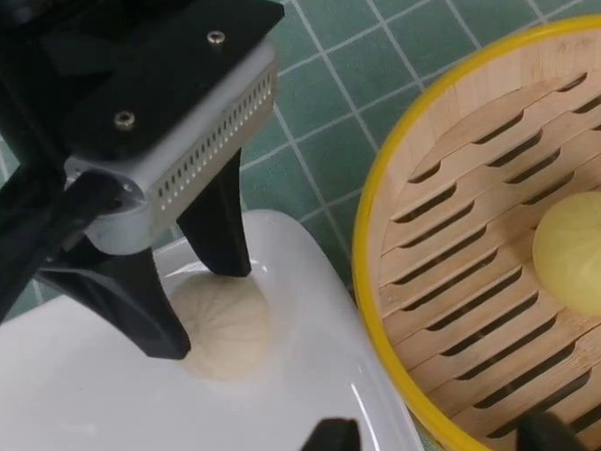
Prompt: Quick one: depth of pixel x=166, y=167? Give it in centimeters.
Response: approximately 23.5 cm

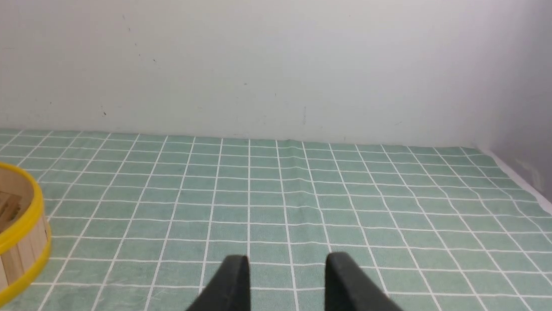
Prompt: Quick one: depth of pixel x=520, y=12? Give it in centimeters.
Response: approximately 72.1 cm

